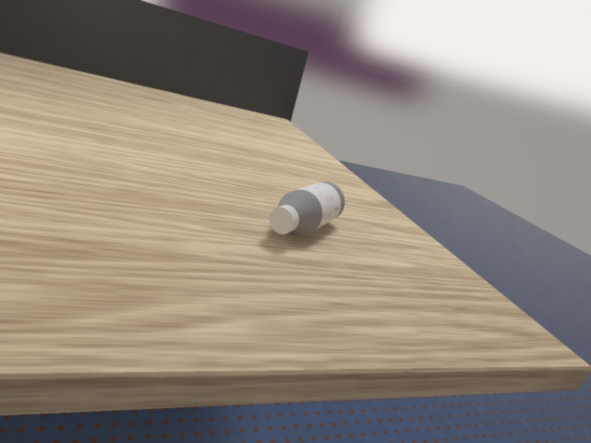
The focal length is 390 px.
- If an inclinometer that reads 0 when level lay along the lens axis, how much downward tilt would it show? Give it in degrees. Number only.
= 22
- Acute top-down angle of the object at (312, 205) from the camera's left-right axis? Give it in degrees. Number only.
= 61
